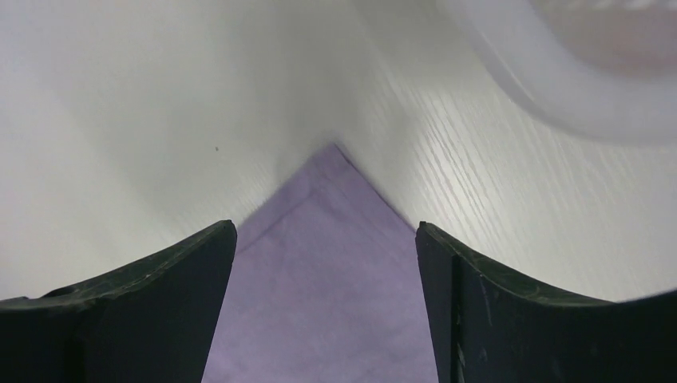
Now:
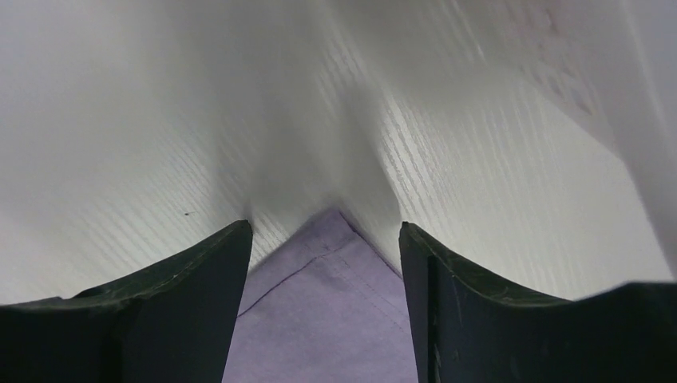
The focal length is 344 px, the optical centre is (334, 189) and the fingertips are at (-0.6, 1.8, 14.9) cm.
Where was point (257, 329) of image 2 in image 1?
[271, 256]
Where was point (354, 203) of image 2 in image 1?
[349, 138]
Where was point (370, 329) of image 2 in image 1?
[371, 264]
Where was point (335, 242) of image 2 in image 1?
[333, 171]
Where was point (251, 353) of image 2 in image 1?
[266, 280]
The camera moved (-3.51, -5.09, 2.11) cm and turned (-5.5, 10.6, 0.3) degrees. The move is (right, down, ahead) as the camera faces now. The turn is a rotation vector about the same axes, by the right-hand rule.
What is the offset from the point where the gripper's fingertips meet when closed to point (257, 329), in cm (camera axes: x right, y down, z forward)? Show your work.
Match in image 1: (271, 256)
Lens distortion: small
Corrected for the turn = (271, 256) rotated by (5.5, -10.6, -0.3) degrees = (204, 225)
Parallax in y = 225 - 329 = -104 px
Pixels from centre = 225 - 189 = 36 px
Depth = (focal length × move down - pixels from centre × move ahead) / parallax = (344 × (-5.09) - 36 × 2.11) / (-104) = (-1750.96 - 75.96) / (-104) = -1826.92 / (-104) = 17.6 cm
Right of the camera = (x - centre x) × depth / focal length = (257 - 334) × 17.6 / 344 = -3.9 cm
Down from the camera = (y - centre y) × depth / focal length = (329 - 189) × 17.6 / 344 = 7.2 cm
Offset = (right, down, depth) - fingertips = (-3.9, 7.2, 17.6) - (-0.6, 1.8, 14.9) = (-3.3, 5.4, 2.7) cm
Between the fingers? no
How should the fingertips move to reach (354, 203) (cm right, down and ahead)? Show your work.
Match in image 1: (349, 138)
Lens distortion: small
Corrected for the turn = (349, 138) rotated by (5.5, -10.6, -0.3) degrees = (284, 103)
Parallax in y = 103 - 203 = -100 px
Pixels from centre = 103 - 189 = -86 px
Depth = (focal length × move down - pixels from centre × move ahead) / parallax = (344 × (-5.09) - (-86) × 2.11) / (-100) = (-1750.96 - (-181.46)) / (-100) = -1569.5 / (-100) = 15.7 cm
Right of the camera = (x - centre x) × depth / focal length = (354 - 334) × 15.7 / 344 = 0.9 cm
Down from the camera = (y - centre y) × depth / focal length = (203 - 189) × 15.7 / 344 = 0.6 cm
Offset = (right, down, depth) - fingertips = (0.9, 0.6, 15.7) - (-0.6, 1.8, 14.9) = (1.5, -1.2, 0.8) cm
Between the fingers? maybe
